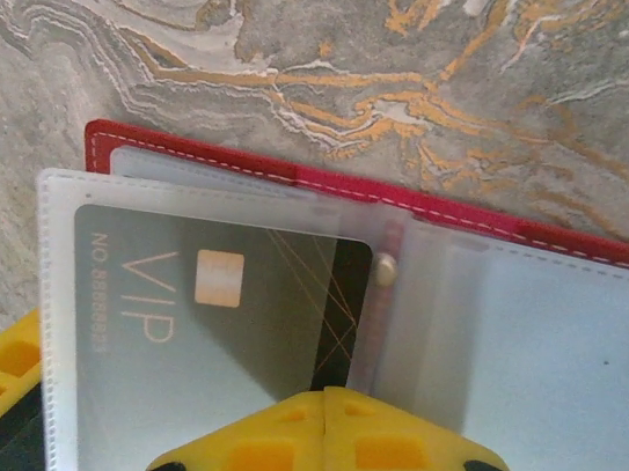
How far does pixel <503, 274> lie from the point of view of this shot? -> ~3.2 inches
What distance separates pixel <613, 236> from the camera? -> ~2.8 inches
Pixel <468, 179> — depth? -> ~3.2 inches
